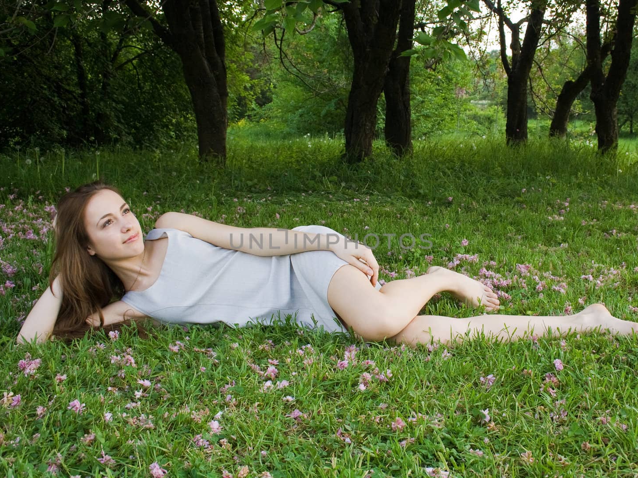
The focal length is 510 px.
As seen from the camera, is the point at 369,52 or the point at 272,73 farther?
the point at 272,73

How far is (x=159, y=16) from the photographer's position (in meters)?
10.4

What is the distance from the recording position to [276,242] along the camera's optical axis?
9.32ft

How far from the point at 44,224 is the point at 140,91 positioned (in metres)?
8.85

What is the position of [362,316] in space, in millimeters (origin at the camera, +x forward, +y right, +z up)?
(2547, 219, -385)

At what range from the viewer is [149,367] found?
2423mm

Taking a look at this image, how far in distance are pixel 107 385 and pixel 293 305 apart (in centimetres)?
104

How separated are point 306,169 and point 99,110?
6130 mm

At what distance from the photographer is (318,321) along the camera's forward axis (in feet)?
9.22

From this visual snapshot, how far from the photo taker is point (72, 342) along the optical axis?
2636mm

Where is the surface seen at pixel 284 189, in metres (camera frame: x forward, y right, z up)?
(6.85, -0.46, 0.67)

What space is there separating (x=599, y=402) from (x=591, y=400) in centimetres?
3

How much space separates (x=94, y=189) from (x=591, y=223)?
15.0ft

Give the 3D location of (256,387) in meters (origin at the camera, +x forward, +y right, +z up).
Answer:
(2.22, -0.27, -0.65)

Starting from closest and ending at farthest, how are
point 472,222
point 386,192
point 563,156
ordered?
point 472,222
point 386,192
point 563,156

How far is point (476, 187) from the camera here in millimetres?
6553

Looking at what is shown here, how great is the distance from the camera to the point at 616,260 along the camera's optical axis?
3956 millimetres

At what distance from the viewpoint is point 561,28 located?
961 cm

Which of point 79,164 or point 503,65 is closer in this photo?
point 79,164

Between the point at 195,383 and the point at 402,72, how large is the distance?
7395mm

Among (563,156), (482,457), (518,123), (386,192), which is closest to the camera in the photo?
(482,457)

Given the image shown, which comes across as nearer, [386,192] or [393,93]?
[386,192]

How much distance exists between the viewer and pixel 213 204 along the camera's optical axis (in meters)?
5.70
